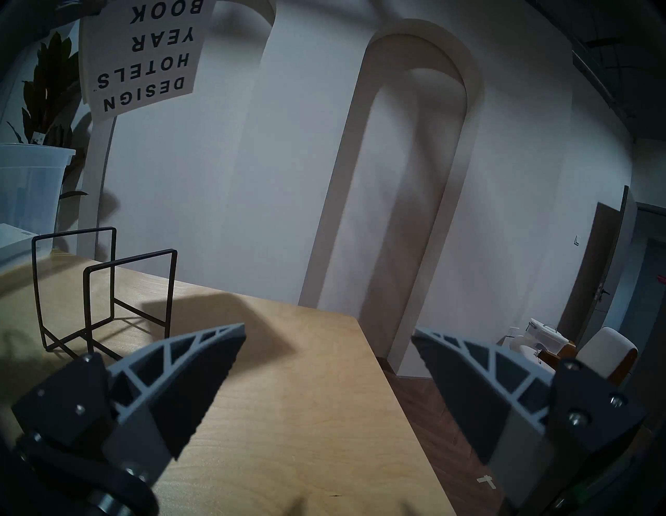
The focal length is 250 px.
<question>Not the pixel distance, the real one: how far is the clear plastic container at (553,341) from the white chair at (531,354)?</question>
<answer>The distance is about 27.6 centimetres.</answer>
